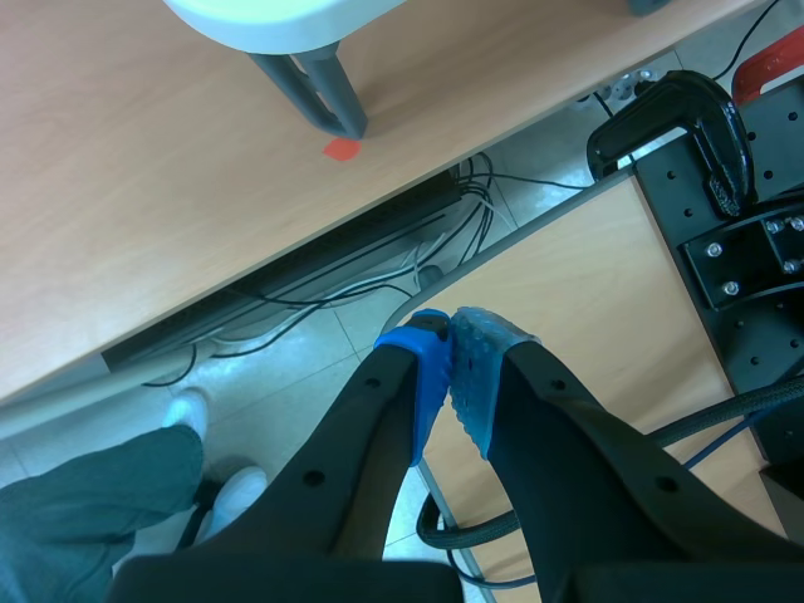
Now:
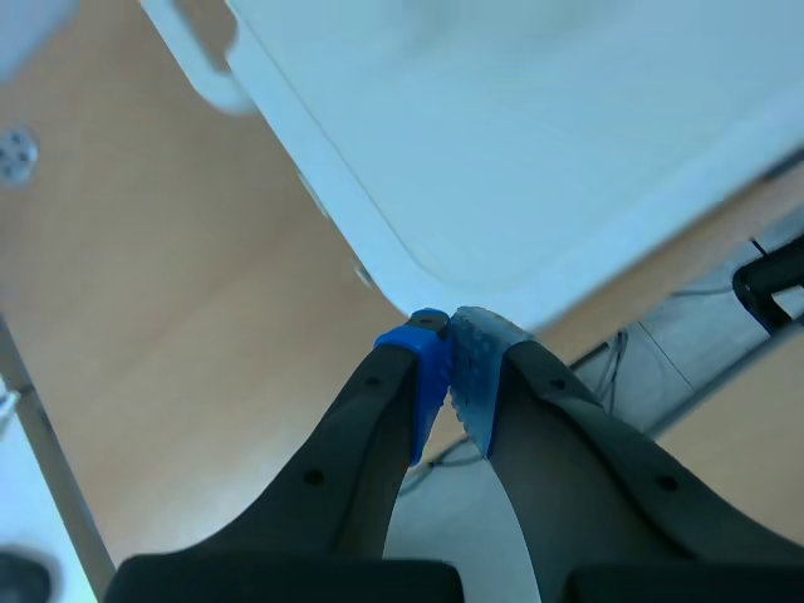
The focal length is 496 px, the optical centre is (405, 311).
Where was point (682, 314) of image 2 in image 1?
[549, 205]
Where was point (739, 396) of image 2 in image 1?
[558, 233]
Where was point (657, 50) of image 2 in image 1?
out of view
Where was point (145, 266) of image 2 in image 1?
out of view
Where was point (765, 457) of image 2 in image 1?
[567, 295]
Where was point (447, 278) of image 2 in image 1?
out of view
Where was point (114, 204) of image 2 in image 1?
out of view
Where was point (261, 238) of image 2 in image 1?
out of view
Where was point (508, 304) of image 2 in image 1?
out of view
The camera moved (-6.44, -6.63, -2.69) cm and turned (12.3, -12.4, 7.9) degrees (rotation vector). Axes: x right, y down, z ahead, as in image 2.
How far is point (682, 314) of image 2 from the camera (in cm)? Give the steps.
In image 1: (549, 205)
Lens distortion: small
With the camera's turn undone = (549, 205) rotated by (-12.3, 12.4, -7.9) degrees = (659, 281)
Parallax in y = 281 − 314 = -33 px
Pixels from centre = 281 − 311 = -30 px
Depth = (focal length × move down − pixels from centre × move ahead) / parallax = (496 × (-6.63) − (-30) × (-2.69)) / (-33) = (-3288.48 − 80.7) / (-33) = -3369.18 / (-33) = 102.1 cm
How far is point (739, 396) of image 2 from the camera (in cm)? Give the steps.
In image 1: (558, 233)
Lens distortion: small
With the camera's turn undone = (558, 233) rotated by (-12.3, 12.4, -7.9) degrees = (676, 308)
Parallax in y = 308 − 396 = -88 px
Pixels from centre = 308 − 311 = -3 px
Depth = (focal length × move down − pixels from centre × move ahead) / parallax = (496 × (-6.63) − (-3) × (-2.69)) / (-88) = (-3288.48 − 8.07) / (-88) = -3296.55 / (-88) = 37.5 cm
